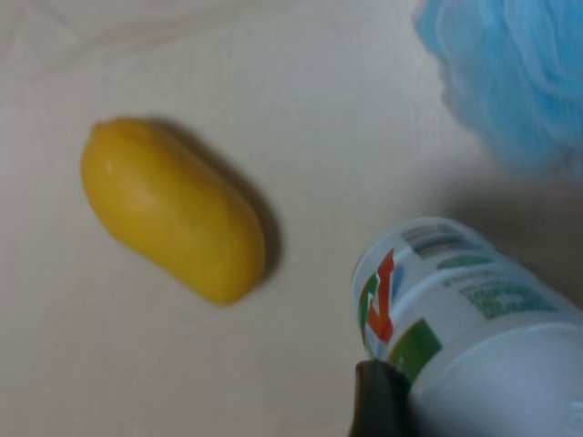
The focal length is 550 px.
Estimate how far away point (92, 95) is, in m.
0.317
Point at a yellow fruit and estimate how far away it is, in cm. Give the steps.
Pixel: (167, 205)
Opposite edges: (87, 144), (260, 274)
Span in pixels = √((260 - 87)² + (274 - 144)²) = 216 px
Actual span ≈ 11.3 cm
Distance = focal length · actual span / span in pixels = 550 · 11.3 / 216 = 28.8 cm
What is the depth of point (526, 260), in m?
0.345
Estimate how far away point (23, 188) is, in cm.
32.6
